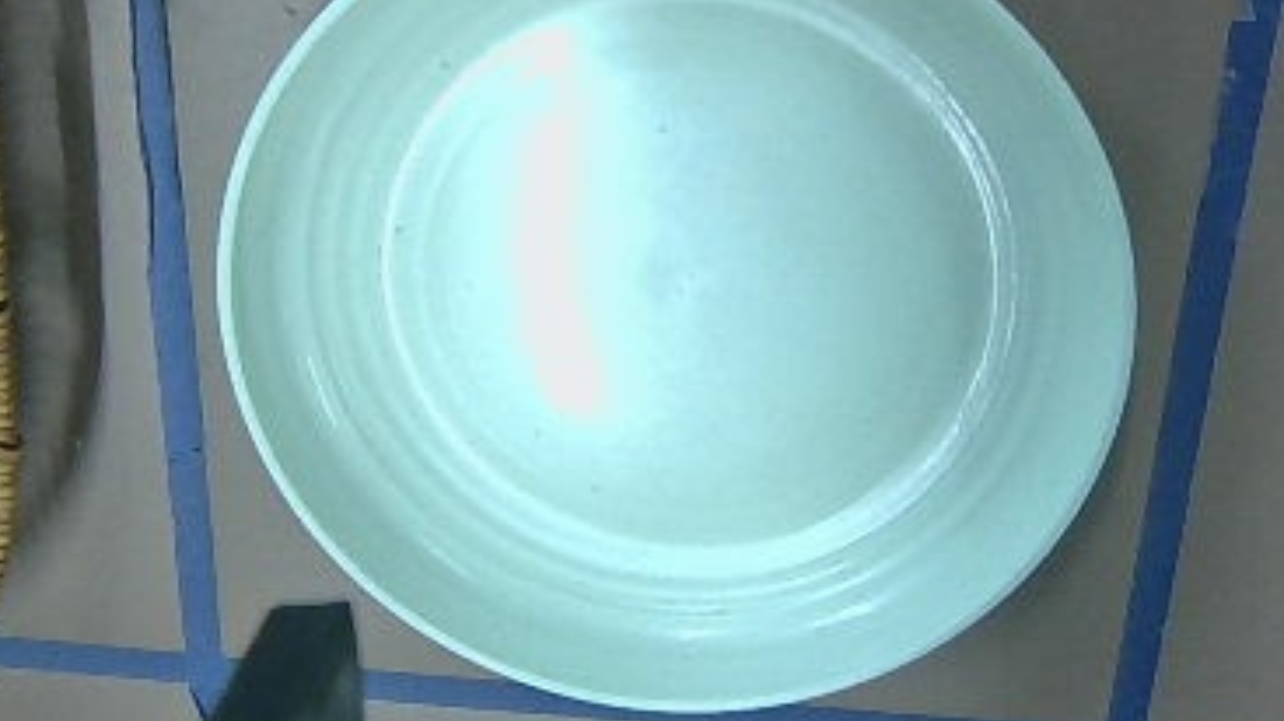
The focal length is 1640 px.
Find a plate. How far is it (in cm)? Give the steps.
Location: (676, 278)
Opposite edges: (218, 290), (1131, 290)
Apparent size = 1131 − 218 = 913 px
Real size ≈ 19.6 cm
Distance = focal length × real size / apparent size = 1640 × 19.6 / 913 = 35.2 cm
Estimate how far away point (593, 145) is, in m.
0.355
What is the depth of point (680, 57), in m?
0.346
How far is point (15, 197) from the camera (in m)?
0.377
